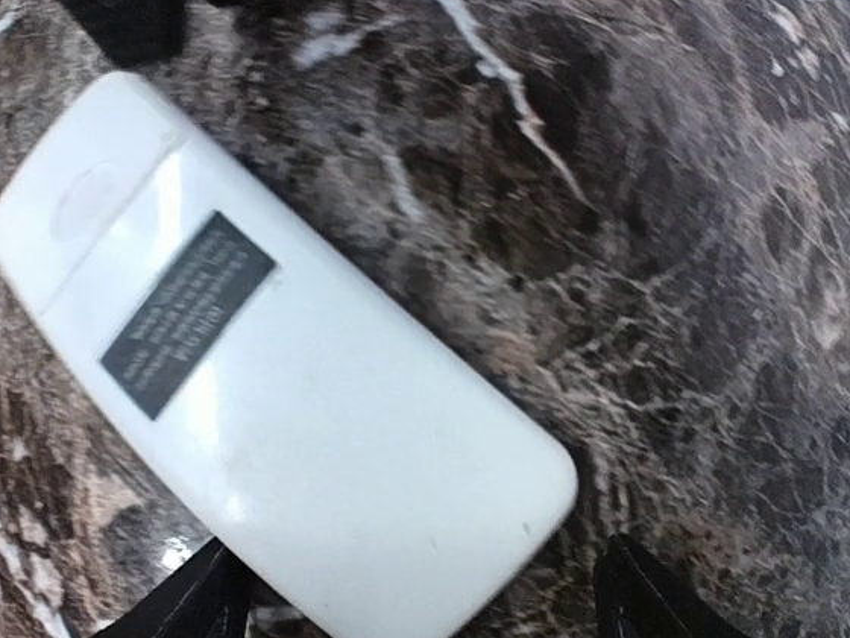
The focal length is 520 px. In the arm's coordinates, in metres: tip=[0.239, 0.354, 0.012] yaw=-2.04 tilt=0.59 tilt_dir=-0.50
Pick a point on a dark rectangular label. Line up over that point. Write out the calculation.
Dark rectangular label: at (210, 281)
Where the gripper would land: (424, 566)
Error right in the image ≈ -0.037 m
Error up in the image ≈ 0.054 m
Image right, in the arm's axes = (cos(yaw), sin(yaw)) = (cos(-2.04), sin(-2.04)) = (-0.452, -0.892)
Image up, in the arm's axes = (-sin(yaw), cos(yaw)) = (0.892, -0.452)
Move = error right × image right + error up × image up = -0.037 × (-0.452, -0.892) + 0.054 × (0.892, -0.452) = (0.065, 0.009) m
Target = tip + move = (0.239, 0.354) + (0.065, 0.009) = (0.304, 0.363) m
Length of the move = √(0.065² + 0.009²) = 0.066 m
Lined up already (within 0.02 m)? 0.066 ≥ 0.02, so no
